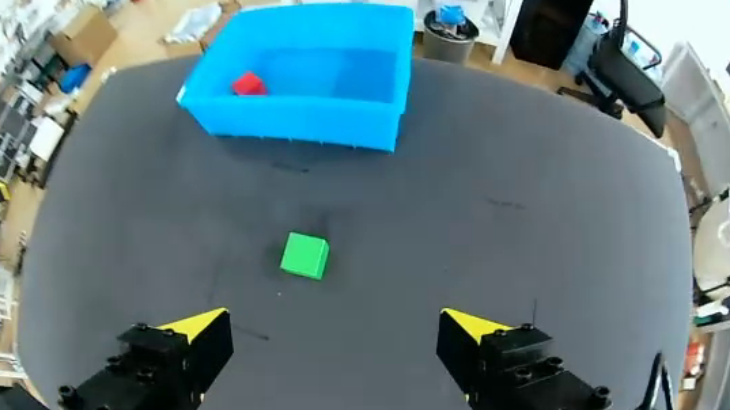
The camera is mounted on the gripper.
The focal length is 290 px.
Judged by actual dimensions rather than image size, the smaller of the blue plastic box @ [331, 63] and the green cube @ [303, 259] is the green cube.
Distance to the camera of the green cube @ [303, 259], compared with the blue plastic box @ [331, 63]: closer.
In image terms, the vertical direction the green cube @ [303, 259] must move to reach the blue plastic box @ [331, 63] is up.
